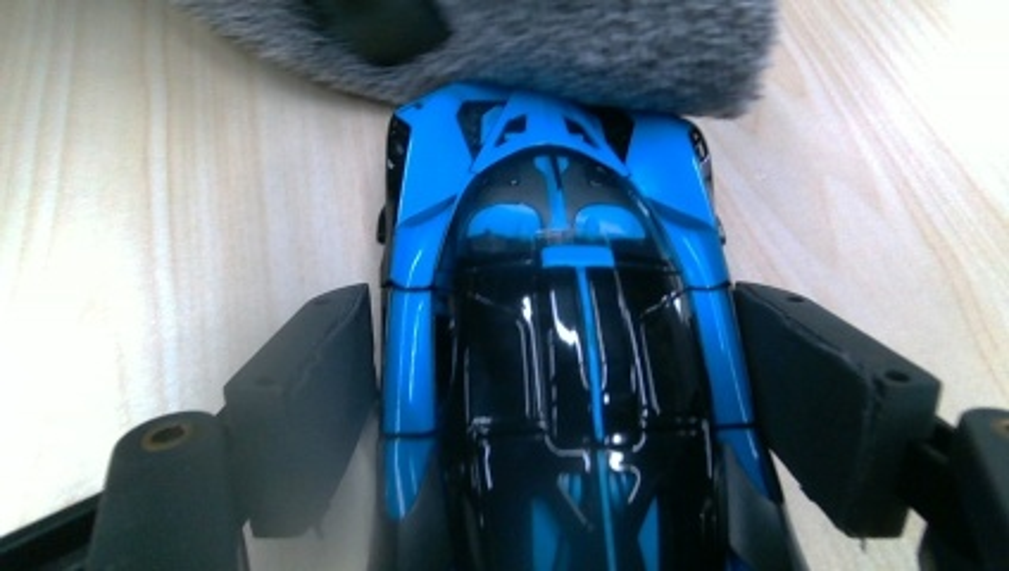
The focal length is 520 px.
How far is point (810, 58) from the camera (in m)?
0.157
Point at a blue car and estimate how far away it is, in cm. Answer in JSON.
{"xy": [577, 457], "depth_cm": 6.5}
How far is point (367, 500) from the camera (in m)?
0.088
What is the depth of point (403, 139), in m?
0.094
